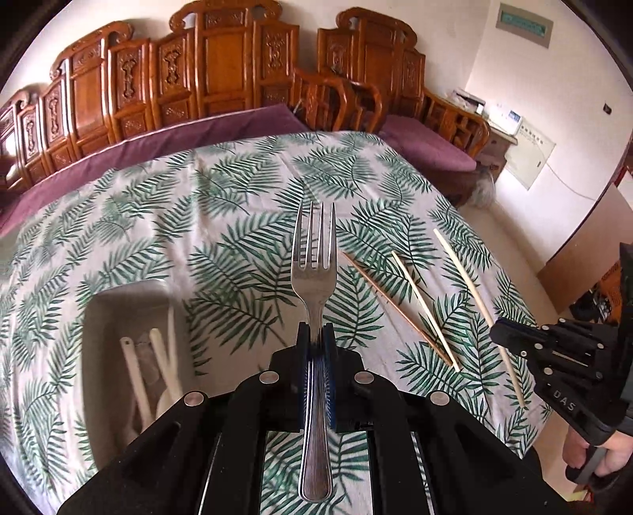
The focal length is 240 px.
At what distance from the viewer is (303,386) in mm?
79

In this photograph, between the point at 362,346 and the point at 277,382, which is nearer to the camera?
the point at 277,382

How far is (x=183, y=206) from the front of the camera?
35.3cm

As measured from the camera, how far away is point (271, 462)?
0.573ft

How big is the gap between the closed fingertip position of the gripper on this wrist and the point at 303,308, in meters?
0.149

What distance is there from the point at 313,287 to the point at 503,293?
384 mm

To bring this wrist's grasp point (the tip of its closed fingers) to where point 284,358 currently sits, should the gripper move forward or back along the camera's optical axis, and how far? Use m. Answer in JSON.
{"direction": "back", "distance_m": 0.037}

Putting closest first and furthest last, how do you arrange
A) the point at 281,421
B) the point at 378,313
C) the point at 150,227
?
1. the point at 281,421
2. the point at 378,313
3. the point at 150,227

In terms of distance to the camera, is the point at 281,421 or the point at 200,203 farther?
the point at 200,203

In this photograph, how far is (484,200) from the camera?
1373 mm

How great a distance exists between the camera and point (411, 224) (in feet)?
1.292

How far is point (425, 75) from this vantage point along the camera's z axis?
42.74 inches

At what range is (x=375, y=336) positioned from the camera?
0.881 feet

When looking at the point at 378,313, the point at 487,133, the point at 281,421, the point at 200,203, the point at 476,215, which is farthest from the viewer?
the point at 476,215

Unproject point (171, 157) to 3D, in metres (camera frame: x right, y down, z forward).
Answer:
(-0.333, -0.258, 0.443)

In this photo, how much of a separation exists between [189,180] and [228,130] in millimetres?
520

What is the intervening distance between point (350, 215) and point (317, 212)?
0.735 ft

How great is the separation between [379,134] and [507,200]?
122.4cm

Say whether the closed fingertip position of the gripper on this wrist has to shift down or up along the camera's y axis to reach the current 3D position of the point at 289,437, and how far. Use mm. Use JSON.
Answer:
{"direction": "down", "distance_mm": 125}

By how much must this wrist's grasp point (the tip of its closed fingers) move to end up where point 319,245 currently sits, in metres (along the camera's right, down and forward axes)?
(0.002, -0.050, 0.022)

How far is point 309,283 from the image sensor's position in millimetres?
141

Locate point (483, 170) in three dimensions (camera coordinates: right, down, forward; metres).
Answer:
(1.107, -0.660, 1.236)

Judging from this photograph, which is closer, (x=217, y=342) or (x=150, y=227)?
(x=217, y=342)

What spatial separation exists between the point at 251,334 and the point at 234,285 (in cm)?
6.8

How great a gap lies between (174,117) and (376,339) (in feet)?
3.938

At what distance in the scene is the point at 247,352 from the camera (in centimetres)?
23.8

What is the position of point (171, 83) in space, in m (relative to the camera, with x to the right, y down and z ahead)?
(-0.646, -0.829, 0.699)
